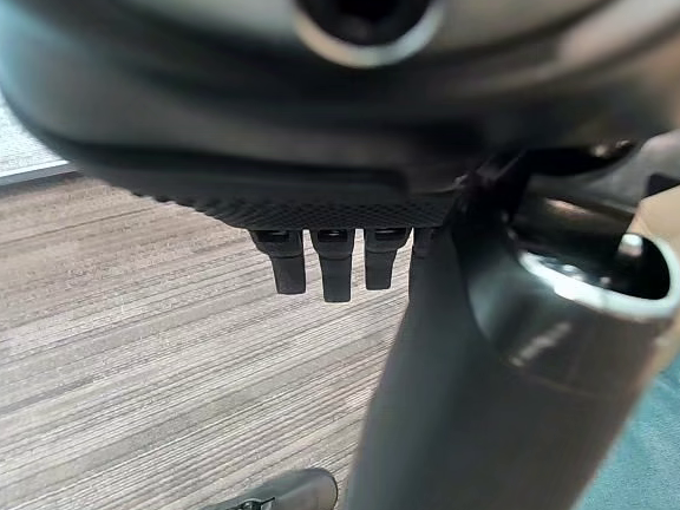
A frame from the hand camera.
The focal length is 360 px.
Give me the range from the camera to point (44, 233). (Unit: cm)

The camera is 55.8 centimetres from point (44, 233).

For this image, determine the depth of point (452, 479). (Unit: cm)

Its depth is about 7.2 centimetres.

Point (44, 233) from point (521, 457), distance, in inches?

They're about 26.9 inches apart.

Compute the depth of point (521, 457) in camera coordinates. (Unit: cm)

6.4 centimetres, roughly.

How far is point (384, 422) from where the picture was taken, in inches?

Maybe 3.4 inches.

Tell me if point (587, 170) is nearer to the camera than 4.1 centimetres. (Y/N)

N

